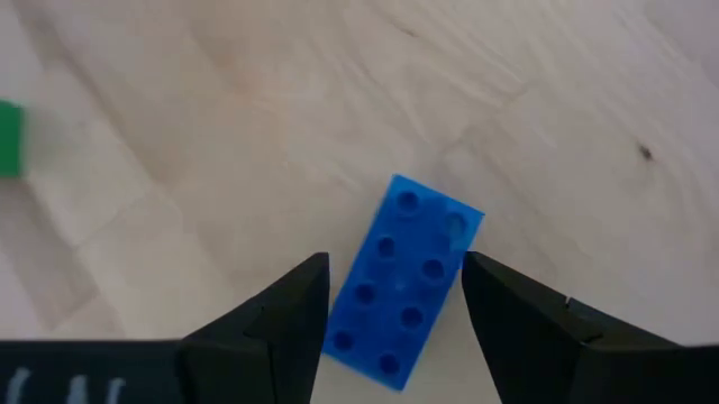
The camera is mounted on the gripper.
Turn the photo upside down with a half-turn. Is the blue studded plastic brick @ (418, 241) then to the right or left of the green block @ (11, 111)? Left.
In this photo, which way should my eyes move to go from the blue studded plastic brick @ (418, 241) to the green block @ (11, 111), right or left? Left.
